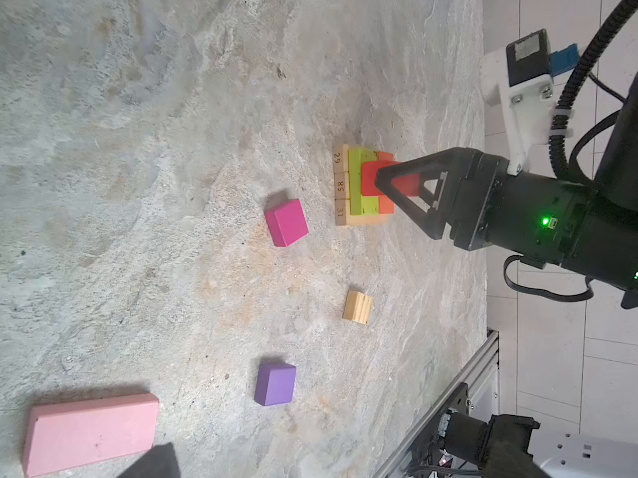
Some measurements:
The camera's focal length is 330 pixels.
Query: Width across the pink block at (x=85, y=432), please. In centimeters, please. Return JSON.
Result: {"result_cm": 3.3}
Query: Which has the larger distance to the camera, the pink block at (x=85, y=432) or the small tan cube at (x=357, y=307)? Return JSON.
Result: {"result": "small tan cube"}
